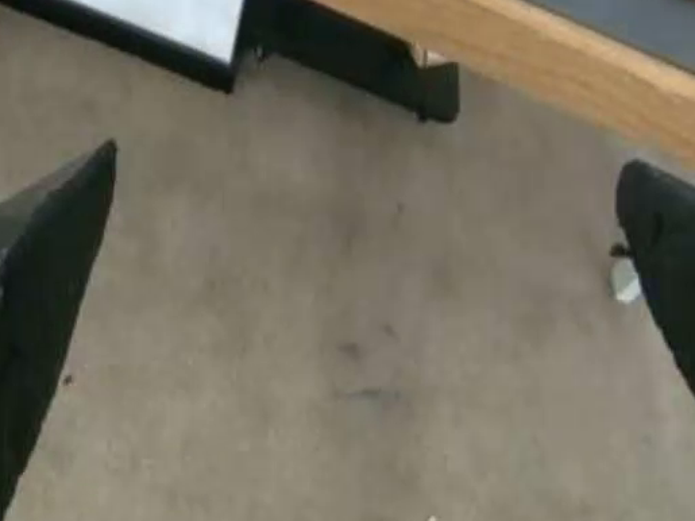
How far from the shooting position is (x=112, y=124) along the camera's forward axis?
1028mm

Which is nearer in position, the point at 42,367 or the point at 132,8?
the point at 42,367

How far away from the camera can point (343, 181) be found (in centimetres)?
111.5

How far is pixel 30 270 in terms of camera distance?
91mm

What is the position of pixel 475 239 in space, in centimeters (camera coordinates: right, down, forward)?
(22.0, -3.0, 114.8)

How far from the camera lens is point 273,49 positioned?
3.884 ft

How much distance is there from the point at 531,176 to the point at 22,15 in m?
0.948

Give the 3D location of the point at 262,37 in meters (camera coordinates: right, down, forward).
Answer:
(-0.154, -0.304, 1.159)

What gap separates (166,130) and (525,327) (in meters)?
0.636

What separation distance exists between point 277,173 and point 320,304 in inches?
7.76

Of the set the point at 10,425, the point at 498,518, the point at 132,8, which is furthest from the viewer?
the point at 132,8

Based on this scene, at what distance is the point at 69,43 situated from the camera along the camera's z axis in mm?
1077

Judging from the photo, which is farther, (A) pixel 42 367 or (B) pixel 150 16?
(B) pixel 150 16

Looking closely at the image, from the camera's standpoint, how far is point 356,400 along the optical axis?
93.1cm

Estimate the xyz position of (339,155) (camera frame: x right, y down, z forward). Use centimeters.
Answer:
(-1.5, -13.9, 113.7)

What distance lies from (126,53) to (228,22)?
18.5 centimetres

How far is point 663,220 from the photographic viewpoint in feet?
0.357

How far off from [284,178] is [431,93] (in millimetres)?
333

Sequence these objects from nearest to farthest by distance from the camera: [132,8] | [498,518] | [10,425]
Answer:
[10,425] → [498,518] → [132,8]

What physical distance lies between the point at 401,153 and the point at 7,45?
691 millimetres

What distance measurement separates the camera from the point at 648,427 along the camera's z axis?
109.2 cm

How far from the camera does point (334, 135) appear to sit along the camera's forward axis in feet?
3.777
